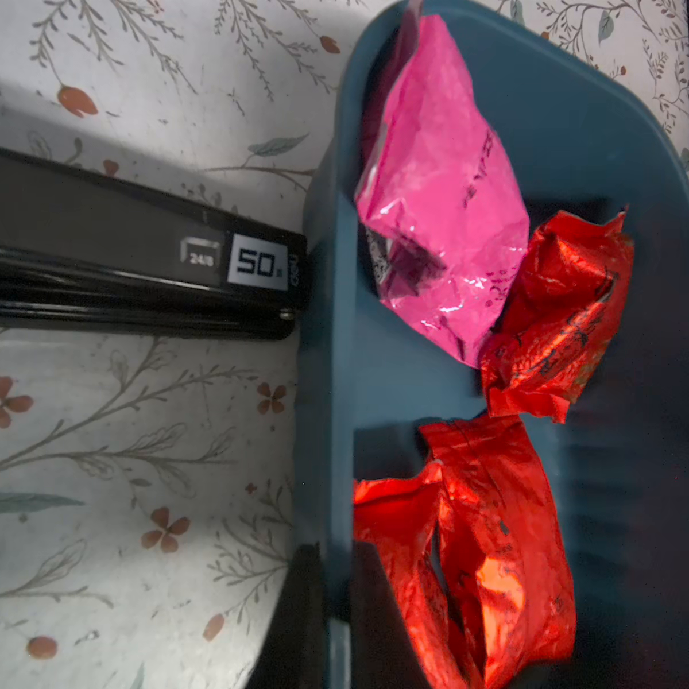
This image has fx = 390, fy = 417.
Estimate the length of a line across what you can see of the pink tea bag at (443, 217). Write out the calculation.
Physical span ≈ 12.1 cm
Edge pixels: (399, 34), (478, 358)
Span in the image = √((478 - 399)² + (358 - 34)²) = 333 px
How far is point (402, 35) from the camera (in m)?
0.100
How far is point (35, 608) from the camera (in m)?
0.114
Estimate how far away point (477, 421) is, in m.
0.169
